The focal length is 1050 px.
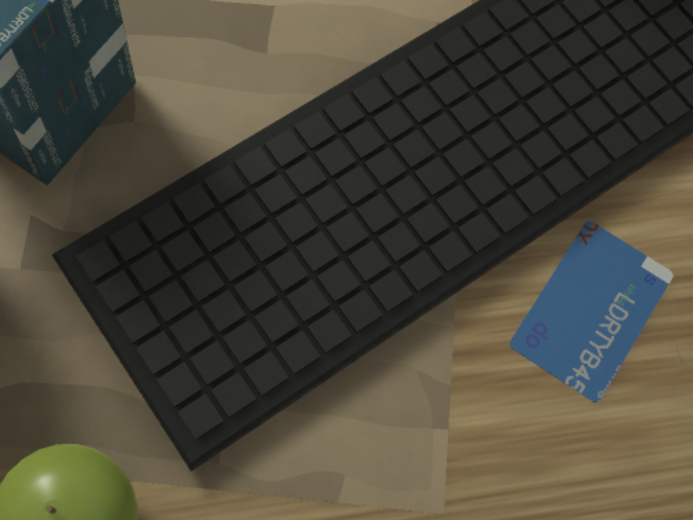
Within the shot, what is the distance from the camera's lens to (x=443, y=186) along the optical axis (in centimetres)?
55.2

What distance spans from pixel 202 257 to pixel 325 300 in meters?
0.07

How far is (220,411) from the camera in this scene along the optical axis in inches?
19.94

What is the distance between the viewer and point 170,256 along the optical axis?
526 mm

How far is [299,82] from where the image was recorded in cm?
58.4

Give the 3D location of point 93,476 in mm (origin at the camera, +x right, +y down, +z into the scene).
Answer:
(-110, 94, 453)

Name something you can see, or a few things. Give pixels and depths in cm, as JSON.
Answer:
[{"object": "card", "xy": [591, 311], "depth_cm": 55.4}, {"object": "box", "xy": [15, 28], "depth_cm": 43.7}, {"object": "keyboard", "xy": [429, 169], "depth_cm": 55.4}]

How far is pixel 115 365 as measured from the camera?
523 mm

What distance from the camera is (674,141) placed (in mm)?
577

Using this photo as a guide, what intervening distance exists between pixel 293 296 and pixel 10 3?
19.3 centimetres

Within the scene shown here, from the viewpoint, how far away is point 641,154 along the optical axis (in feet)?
1.87

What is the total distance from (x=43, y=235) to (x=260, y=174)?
118 millimetres

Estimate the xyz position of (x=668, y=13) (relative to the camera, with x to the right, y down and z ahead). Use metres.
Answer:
(0.183, -0.140, 0.599)

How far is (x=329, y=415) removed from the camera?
1.721 ft
